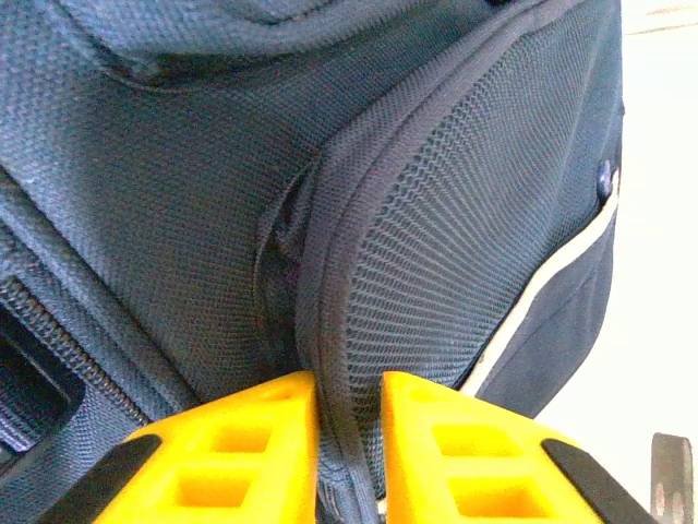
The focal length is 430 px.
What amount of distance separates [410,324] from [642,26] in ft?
2.07

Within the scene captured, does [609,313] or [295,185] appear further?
[609,313]

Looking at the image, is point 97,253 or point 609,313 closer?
point 97,253

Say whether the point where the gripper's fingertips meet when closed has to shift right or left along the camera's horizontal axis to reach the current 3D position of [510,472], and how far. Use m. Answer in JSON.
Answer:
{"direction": "right", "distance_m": 0.021}

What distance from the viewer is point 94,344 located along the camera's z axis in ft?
0.24

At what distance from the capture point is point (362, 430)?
0.296ft

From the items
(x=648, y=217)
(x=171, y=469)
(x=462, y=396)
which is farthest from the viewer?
(x=648, y=217)

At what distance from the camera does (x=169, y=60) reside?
64mm

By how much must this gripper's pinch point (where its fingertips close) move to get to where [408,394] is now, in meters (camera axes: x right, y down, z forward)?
(0.010, -0.005, -0.017)

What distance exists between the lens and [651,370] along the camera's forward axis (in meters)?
0.47

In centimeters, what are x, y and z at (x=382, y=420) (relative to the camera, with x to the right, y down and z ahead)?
(0.7, 3.4, 8.9)

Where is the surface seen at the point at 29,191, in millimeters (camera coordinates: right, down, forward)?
(-46, -10, 61)

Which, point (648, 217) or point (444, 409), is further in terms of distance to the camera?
point (648, 217)

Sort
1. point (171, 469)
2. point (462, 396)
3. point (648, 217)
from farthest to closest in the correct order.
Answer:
point (648, 217)
point (462, 396)
point (171, 469)

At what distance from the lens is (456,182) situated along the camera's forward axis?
9.9 cm

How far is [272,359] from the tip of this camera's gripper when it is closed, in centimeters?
1.9

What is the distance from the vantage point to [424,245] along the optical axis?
0.10m

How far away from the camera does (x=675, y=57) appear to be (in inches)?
20.38

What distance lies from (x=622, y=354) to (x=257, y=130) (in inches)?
21.61

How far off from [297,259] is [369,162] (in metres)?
0.03

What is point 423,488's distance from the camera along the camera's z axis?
54mm

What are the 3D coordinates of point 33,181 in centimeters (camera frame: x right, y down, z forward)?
(-4.5, -1.1, 6.1)

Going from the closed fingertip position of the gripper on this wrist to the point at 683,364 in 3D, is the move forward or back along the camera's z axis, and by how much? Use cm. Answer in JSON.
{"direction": "forward", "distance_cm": 36.6}

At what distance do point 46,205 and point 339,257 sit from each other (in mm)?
48

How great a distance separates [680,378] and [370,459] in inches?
20.44

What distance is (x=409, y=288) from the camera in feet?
0.32

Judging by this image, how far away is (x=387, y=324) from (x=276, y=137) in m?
0.04
